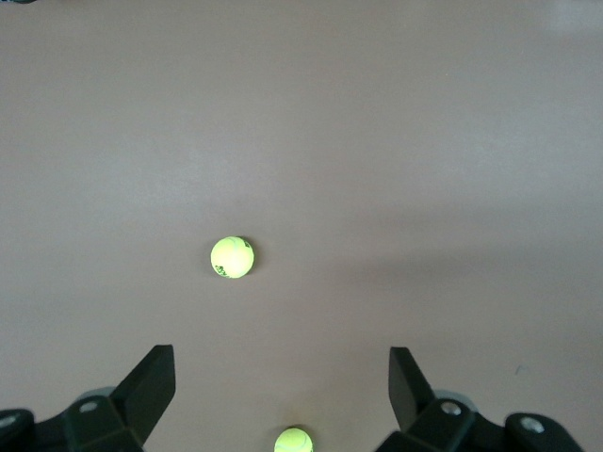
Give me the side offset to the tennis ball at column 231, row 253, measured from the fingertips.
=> Left: 4.2 inches
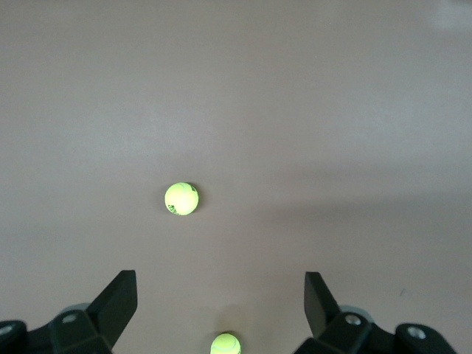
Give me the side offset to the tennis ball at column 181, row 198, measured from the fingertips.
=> Left: 4.2 inches
